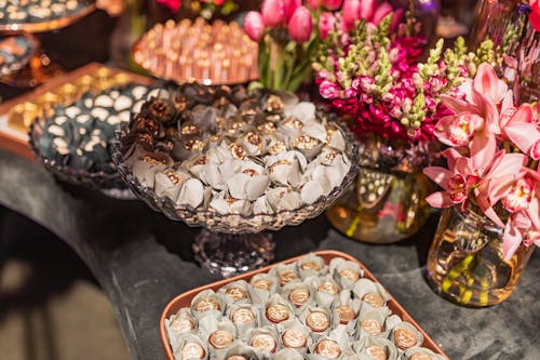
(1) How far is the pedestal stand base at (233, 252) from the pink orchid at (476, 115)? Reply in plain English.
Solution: They're about 398 millimetres apart.
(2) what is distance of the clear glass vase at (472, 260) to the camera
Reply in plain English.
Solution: About 1135 millimetres from the camera.
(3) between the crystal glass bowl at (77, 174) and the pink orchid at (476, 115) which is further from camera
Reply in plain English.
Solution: The crystal glass bowl.
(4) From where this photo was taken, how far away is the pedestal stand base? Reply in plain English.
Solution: Looks like 1235 millimetres.
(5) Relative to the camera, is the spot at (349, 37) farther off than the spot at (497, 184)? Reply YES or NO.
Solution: YES.
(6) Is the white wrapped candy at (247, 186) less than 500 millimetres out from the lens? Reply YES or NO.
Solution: NO.
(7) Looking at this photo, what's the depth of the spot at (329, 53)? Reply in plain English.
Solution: I'd say 1191 millimetres.
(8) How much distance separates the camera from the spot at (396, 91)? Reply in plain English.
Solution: 1072 millimetres from the camera.
